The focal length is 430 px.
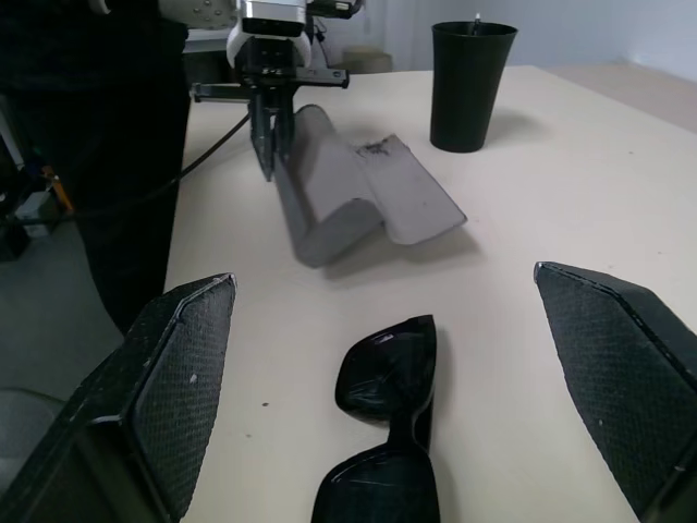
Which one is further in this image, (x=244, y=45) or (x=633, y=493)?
(x=244, y=45)

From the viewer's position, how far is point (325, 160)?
12.32 inches

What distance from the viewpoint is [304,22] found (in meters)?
0.33

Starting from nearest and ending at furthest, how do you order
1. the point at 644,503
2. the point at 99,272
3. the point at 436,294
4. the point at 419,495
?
the point at 644,503, the point at 419,495, the point at 436,294, the point at 99,272

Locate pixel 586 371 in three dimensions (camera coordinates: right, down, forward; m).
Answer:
(0.046, 0.021, 0.081)

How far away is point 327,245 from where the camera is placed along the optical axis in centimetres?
28.7

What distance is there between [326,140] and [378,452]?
0.773ft

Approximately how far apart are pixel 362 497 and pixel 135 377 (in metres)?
0.13

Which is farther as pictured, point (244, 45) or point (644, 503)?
point (244, 45)

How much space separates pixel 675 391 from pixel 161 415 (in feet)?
0.24

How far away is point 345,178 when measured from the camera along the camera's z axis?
0.29 m

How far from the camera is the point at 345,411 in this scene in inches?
8.17

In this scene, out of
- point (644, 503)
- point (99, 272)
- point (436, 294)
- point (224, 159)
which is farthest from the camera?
point (99, 272)

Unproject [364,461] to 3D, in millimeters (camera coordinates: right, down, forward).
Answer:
(8, 80, 172)

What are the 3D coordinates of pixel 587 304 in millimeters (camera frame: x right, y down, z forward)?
(46, 8, 81)

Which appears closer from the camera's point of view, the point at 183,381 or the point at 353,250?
the point at 183,381

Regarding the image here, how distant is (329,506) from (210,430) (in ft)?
0.35

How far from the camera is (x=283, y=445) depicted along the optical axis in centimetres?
20.3

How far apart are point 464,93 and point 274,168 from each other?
0.670 feet

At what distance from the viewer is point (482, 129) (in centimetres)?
45.2

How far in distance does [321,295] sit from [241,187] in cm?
17.5

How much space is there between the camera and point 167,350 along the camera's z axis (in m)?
0.07

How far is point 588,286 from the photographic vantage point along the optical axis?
0.08 meters
